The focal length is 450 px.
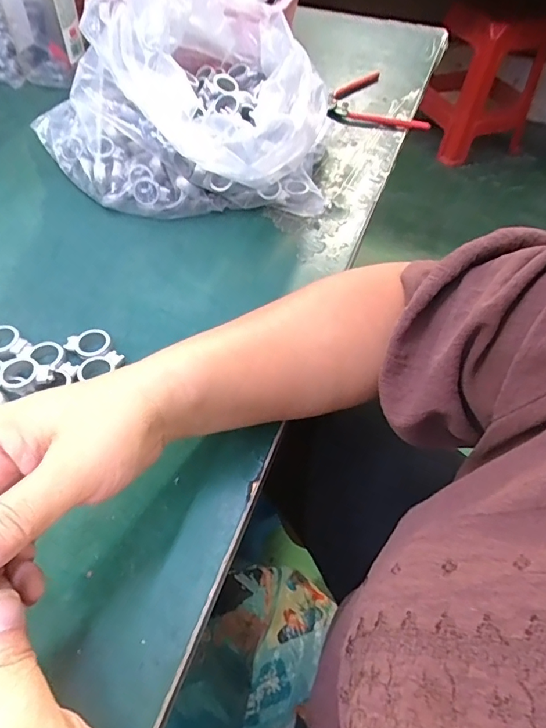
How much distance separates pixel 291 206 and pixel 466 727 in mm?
400

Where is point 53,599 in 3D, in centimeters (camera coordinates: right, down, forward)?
(-11.7, 12.6, 24.3)

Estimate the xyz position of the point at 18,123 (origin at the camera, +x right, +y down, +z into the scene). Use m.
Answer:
(-0.300, -0.284, 0.535)

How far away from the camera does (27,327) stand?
356 millimetres

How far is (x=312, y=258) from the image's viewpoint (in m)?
0.41

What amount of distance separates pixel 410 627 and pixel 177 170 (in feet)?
1.30

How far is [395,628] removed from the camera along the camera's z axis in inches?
8.42

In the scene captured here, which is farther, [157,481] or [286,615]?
[286,615]

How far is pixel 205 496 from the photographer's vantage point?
0.911 feet

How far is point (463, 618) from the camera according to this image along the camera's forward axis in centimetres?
19.2

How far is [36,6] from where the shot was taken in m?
0.57

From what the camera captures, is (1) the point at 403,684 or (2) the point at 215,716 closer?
(1) the point at 403,684

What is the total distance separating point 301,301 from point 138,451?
0.14m

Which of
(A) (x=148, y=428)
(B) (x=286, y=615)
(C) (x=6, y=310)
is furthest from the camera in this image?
(B) (x=286, y=615)

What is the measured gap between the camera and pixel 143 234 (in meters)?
0.42

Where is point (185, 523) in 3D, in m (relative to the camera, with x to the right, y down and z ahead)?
(-0.052, 0.094, 0.267)

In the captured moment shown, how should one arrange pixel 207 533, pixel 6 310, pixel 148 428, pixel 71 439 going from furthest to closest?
pixel 6 310
pixel 207 533
pixel 148 428
pixel 71 439

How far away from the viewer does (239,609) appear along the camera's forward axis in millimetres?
564

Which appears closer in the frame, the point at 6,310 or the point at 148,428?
the point at 148,428

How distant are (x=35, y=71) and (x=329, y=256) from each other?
0.50 meters

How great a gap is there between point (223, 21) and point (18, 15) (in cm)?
26.1

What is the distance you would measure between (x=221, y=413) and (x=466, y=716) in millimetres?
168

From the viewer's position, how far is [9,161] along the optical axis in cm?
48.9
